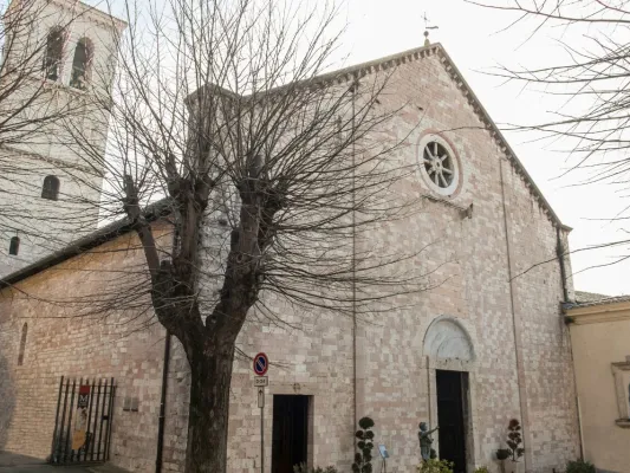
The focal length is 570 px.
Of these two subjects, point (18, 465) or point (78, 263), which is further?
point (78, 263)

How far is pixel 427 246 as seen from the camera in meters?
13.4

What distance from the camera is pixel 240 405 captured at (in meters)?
9.39

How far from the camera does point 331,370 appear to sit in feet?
35.5

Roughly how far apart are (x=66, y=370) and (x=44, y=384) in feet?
4.70

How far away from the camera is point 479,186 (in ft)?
51.9

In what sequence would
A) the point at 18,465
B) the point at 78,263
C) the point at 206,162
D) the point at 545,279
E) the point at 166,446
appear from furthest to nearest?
the point at 545,279
the point at 78,263
the point at 18,465
the point at 166,446
the point at 206,162

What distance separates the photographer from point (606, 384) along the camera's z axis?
51.1 ft

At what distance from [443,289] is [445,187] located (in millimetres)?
2864

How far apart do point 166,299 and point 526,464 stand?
1081 cm

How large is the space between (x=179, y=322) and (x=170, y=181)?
198 cm

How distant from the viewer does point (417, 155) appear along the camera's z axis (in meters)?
14.2

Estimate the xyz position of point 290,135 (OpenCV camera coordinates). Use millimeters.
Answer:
(-477, -1940, 10919)

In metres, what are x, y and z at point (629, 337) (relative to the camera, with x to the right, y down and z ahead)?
(8.33, 2.68, 15.12)

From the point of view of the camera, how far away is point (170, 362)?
32.3ft

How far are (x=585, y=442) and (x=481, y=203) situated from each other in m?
7.24

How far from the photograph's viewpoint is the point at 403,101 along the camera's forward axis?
1438 centimetres

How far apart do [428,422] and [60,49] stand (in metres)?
9.88

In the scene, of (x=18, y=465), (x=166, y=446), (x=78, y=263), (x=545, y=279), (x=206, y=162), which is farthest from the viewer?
(x=545, y=279)

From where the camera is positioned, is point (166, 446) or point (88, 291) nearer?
point (166, 446)

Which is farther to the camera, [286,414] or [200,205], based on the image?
[286,414]

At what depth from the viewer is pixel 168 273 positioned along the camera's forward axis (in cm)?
792

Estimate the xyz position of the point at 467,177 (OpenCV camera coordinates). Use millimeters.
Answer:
(4151, -1594, 15514)
